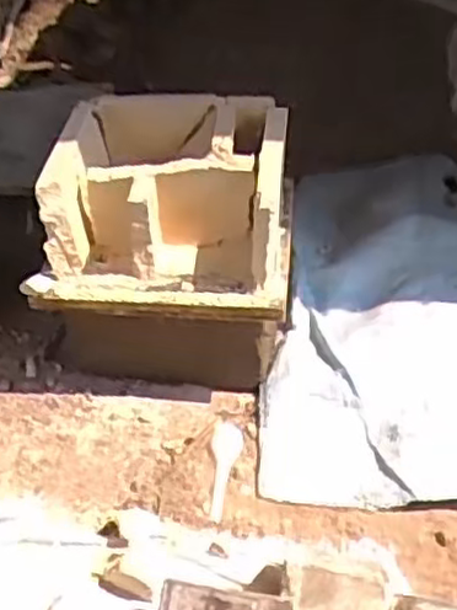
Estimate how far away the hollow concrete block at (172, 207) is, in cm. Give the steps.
Edge pixels: (35, 200), (291, 200)
Actual span ≈ 25.5 cm
Span in pixels = 291 - 35 = 256 px
Focal length ≈ 830 px
Distance = focal length * actual span / span in pixels = 830 * 25.5 / 256 = 82.7 cm
